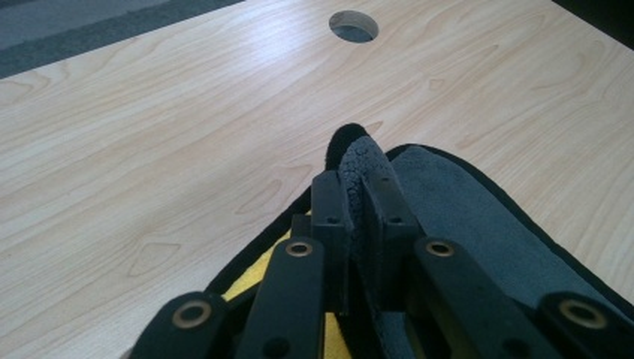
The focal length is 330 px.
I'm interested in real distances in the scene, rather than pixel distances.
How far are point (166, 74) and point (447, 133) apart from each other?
0.757 ft

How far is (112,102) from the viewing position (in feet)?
0.782

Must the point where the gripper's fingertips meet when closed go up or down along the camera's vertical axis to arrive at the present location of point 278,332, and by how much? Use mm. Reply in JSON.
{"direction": "down", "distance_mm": 17}

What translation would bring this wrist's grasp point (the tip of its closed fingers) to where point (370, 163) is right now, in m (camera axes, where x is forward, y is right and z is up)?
(0.034, 0.014, 0.015)

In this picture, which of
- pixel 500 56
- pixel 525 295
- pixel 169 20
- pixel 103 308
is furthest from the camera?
pixel 169 20

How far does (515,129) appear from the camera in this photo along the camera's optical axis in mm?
273

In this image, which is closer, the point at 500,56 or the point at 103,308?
the point at 103,308

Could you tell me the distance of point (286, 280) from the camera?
0.064 m

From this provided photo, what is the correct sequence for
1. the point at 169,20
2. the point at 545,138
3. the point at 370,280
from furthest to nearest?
the point at 169,20 > the point at 545,138 > the point at 370,280

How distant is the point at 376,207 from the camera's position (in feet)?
0.292

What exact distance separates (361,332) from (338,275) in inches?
1.25

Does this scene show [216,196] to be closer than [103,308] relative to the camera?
No

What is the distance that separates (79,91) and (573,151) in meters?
0.393

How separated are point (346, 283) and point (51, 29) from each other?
55.71 inches

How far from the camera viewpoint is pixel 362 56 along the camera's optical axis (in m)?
0.295

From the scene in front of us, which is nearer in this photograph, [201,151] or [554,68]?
[201,151]

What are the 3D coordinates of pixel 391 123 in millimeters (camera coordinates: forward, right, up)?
(260, 59, 45)

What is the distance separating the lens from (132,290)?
17.8 cm

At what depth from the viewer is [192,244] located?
0.636 feet

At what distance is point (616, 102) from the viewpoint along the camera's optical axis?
307mm

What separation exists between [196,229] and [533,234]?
0.222 m

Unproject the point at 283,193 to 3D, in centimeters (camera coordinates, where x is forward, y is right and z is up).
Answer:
(21.8, -2.3, -0.9)

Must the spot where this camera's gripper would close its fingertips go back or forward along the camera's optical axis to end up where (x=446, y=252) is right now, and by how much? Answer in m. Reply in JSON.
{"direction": "back", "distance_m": 0.040}

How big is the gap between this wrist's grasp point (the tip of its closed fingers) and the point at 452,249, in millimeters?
46

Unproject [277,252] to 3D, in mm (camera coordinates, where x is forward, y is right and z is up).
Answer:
(73, -9, -16)

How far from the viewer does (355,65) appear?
0.288m
